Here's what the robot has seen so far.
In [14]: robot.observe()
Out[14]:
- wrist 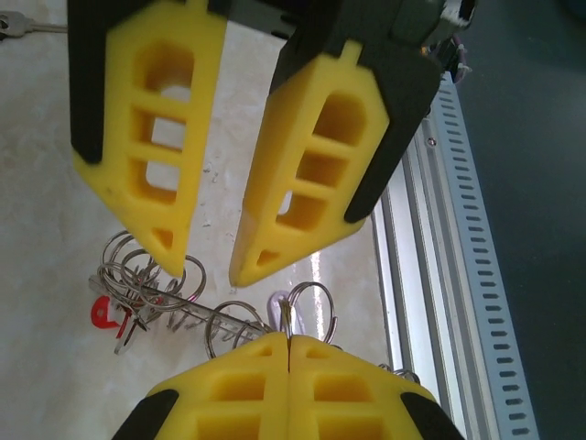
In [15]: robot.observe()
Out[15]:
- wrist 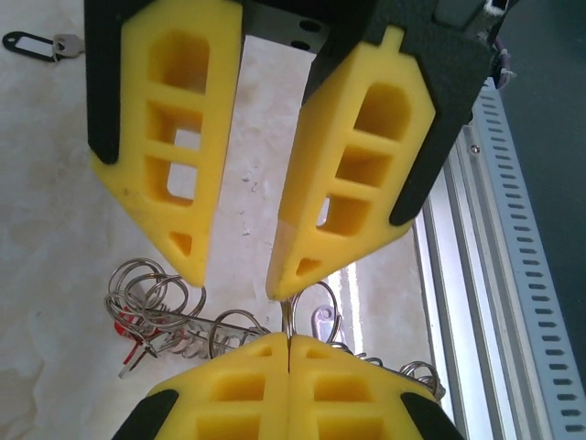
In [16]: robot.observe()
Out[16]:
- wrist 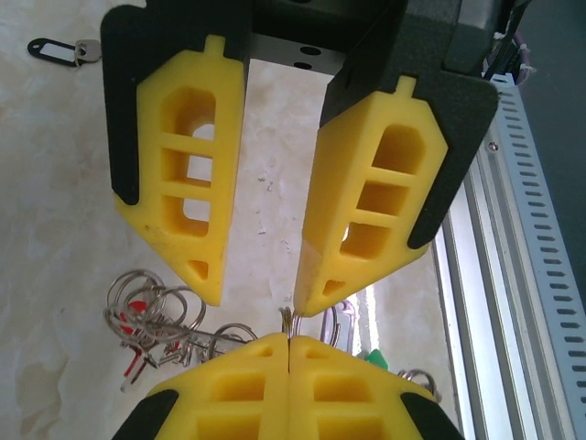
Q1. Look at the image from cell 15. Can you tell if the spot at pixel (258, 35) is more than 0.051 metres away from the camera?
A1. Yes

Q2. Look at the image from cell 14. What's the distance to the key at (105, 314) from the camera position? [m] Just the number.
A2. 0.236

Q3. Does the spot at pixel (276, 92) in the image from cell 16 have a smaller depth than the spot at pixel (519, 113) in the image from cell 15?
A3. Yes

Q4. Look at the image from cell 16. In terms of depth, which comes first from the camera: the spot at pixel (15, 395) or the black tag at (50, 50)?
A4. spot at pixel (15, 395)

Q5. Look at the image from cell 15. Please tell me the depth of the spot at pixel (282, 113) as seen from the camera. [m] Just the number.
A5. 0.327

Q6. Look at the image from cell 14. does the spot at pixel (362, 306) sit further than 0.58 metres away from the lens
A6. No

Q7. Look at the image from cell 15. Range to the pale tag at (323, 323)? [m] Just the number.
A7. 0.264

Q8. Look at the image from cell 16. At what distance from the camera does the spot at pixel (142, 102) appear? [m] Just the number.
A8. 0.072

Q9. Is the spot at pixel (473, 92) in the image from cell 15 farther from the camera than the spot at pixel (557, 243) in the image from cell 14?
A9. No

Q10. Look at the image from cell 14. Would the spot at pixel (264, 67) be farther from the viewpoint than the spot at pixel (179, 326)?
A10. Yes

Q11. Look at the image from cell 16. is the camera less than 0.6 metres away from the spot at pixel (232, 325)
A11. Yes

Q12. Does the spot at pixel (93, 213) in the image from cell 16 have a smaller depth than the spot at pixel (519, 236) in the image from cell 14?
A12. Yes

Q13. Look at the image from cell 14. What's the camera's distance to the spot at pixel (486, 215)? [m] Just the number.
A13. 0.360

